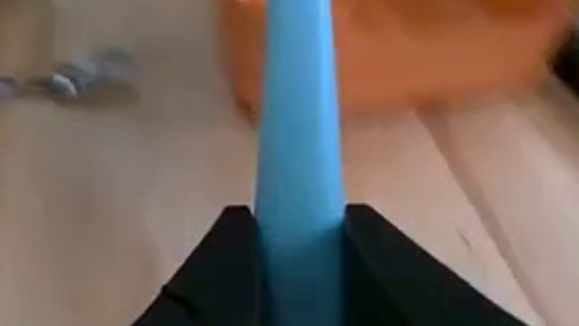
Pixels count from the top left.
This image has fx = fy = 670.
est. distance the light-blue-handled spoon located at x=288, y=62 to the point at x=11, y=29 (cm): 39
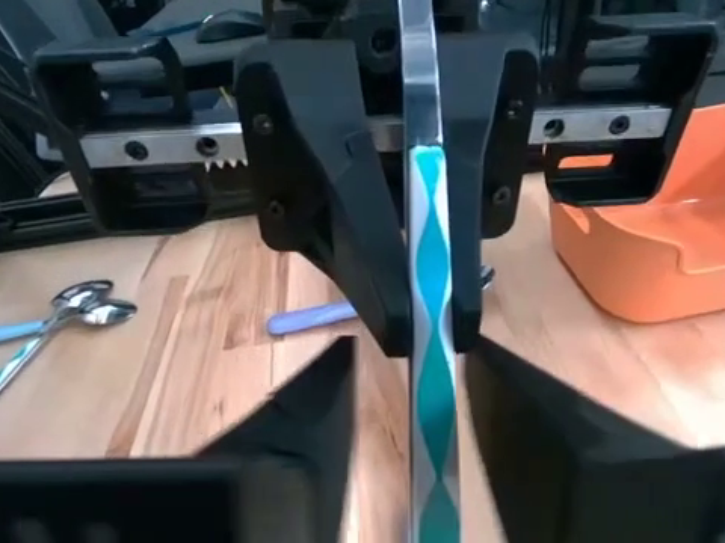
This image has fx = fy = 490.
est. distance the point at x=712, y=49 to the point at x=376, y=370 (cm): 23
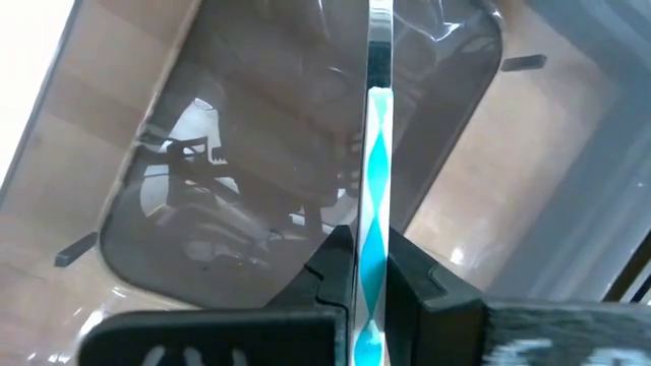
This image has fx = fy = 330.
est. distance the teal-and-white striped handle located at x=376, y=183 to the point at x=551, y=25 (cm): 14
